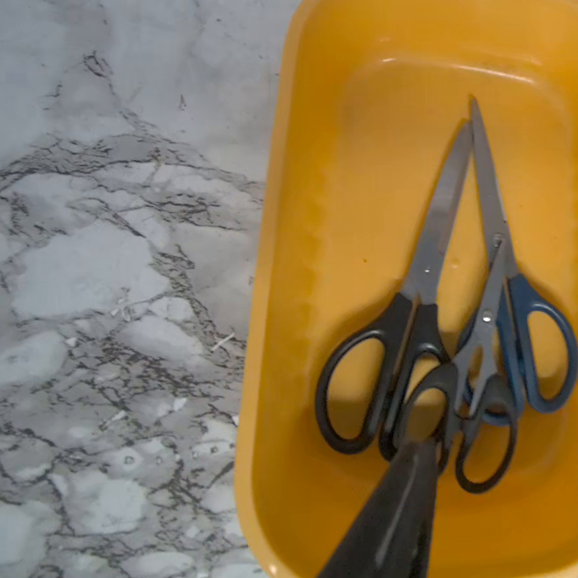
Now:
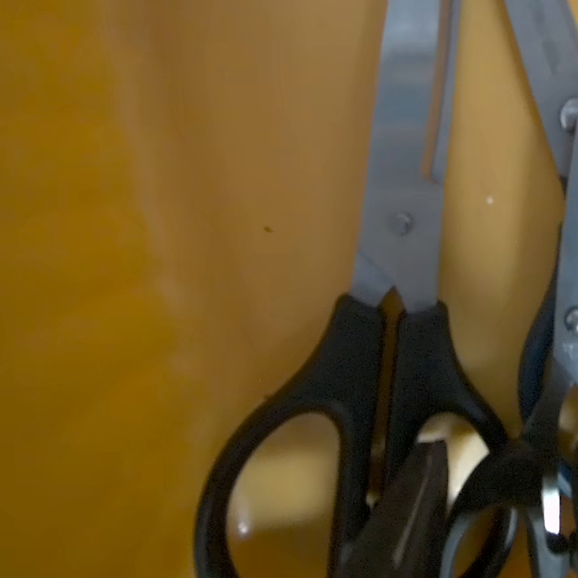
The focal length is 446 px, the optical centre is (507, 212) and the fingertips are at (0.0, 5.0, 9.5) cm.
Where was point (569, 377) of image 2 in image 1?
[478, 339]
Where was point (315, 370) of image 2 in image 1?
[381, 321]
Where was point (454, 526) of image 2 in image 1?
[420, 393]
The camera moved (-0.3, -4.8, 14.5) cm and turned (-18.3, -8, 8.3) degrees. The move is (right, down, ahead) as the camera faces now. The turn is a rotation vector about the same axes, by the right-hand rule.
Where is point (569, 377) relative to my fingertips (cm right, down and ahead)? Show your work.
Match in image 1: (478, 339)
Lens distortion: small
Without the rotation = (478, 339) rotated by (18.3, 8, -8.3) degrees = (548, 192)
Disparity in y = 192 - 377 = -185 px
Pixels from centre = 192 - 212 = -20 px
Depth = (focal length * move down - pixels from centre * move ahead) / disparity = (446 * (-4.8) - (-20) * 14.5) / (-185) = (-2140.8 - (-290)) / (-185) = -1850.8 / (-185) = 10.0 cm
Right of the camera ≈ 1.4 cm
Down from the camera ≈ 3.5 cm
Offset = (right, down, depth) - fingertips = (1.4, 3.5, 10.0) - (0.0, 5.0, 9.5) = (1.4, -1.5, 0.5) cm
Between the fingers? maybe
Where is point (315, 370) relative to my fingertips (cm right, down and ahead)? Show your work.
Match in image 1: (381, 321)
Lens distortion: small
Without the rotation = (381, 321) rotated by (18.3, 8, -8.3) degrees = (455, 187)
Disparity in y = 187 - 370 = -183 px
Pixels from centre = 187 - 212 = -25 px
Depth = (focal length * move down - pixels from centre * move ahead) / disparity = (446 * (-4.8) - (-25) * 14.5) / (-183) = (-2140.8 - (-362.5)) / (-183) = -1778.3 / (-183) = 9.7 cm
Right of the camera ≈ -4.2 cm
Down from the camera ≈ 3.2 cm
Offset = (right, down, depth) - fingertips = (-4.2, 3.2, 9.7) - (0.0, 5.0, 9.5) = (-4.2, -1.8, 0.2) cm
Between the fingers? maybe
